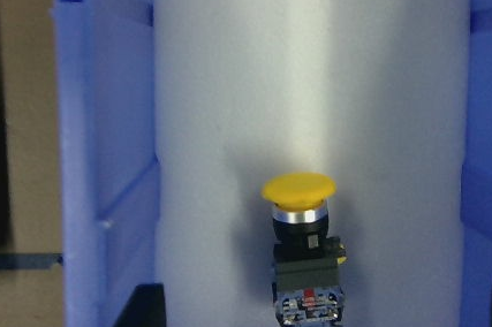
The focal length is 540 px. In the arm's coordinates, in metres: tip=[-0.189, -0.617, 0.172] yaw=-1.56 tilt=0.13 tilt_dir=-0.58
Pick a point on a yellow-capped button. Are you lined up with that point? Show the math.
Yellow-capped button: at (292, 191)
Going straight down, the gripper lands at: (293, 212)
Offset right in the picture ~ 0.000 m
Offset up in the picture ~ 0.009 m
Picture right, in the arm's axes = (cos(yaw), sin(yaw)) = (cos(-1.56), sin(-1.56)) = (0.011, -1.000)
Picture up, in the arm's axes = (-sin(yaw), cos(yaw)) = (1.000, 0.011)
Move = offset right * picture right + offset up * picture up = 0.000 * (0.011, -1.000) + 0.009 * (1.000, 0.011) = (0.009, 0.000) m
New position = tip + move = (-0.189, -0.617) + (0.009, 0.000) = (-0.180, -0.617) m
Distance to move = sqrt(0.009**2 + 0.000**2) = 0.009 m
Lined up (within 0.02 m)? 0.009 < 0.02, so yes
